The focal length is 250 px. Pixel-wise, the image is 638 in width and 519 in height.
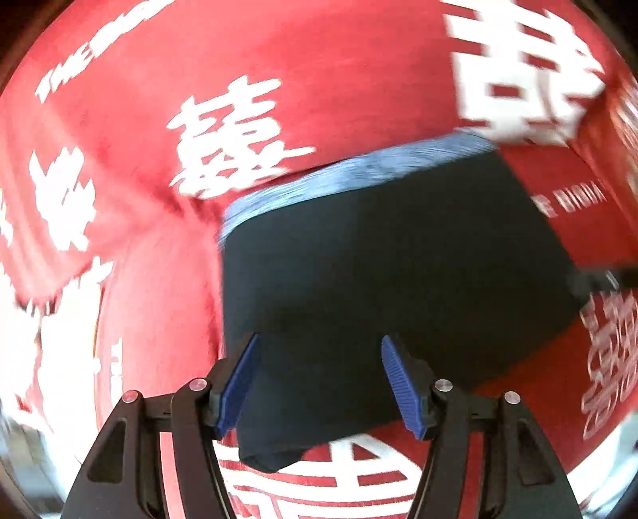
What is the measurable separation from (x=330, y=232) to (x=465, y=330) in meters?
0.105

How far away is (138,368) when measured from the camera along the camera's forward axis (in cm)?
24.1

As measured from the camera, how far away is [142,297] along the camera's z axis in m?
0.289

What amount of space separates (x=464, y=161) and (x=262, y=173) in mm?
202

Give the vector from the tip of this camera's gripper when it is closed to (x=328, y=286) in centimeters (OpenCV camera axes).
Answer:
(0.4, -2.7, 1.7)

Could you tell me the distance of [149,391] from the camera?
8.91 inches

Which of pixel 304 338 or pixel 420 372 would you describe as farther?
pixel 304 338

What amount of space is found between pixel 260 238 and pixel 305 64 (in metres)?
0.176

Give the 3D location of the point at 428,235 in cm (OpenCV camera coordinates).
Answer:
(6.9, -2.4, 14.7)

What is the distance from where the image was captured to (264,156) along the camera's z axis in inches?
9.41

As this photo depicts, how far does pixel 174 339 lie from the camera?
0.842ft

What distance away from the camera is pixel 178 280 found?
0.293 metres

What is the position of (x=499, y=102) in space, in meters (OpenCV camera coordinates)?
(0.214, -0.203, 0.182)

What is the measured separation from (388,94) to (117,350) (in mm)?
475

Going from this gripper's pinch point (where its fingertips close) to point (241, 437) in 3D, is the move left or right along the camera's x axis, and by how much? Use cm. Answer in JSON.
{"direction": "left", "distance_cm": 4.7}

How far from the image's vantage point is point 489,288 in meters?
0.126

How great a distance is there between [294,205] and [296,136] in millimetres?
103

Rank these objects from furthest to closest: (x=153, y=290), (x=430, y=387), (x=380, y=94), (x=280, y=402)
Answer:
(x=153, y=290) > (x=380, y=94) > (x=280, y=402) > (x=430, y=387)

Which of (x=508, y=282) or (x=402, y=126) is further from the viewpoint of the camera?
(x=402, y=126)

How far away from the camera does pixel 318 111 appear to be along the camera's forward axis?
20.7 cm

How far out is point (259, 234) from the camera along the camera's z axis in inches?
6.76

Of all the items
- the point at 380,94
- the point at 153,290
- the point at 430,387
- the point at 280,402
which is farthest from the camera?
the point at 153,290

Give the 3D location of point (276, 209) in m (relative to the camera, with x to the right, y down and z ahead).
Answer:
(-0.033, -0.046, 0.176)

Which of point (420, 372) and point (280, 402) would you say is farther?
point (280, 402)

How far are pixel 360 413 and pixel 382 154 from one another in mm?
187

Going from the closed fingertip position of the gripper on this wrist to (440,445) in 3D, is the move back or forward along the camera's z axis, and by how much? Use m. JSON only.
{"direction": "back", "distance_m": 0.083}

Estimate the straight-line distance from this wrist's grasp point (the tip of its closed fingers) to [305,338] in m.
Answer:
0.011
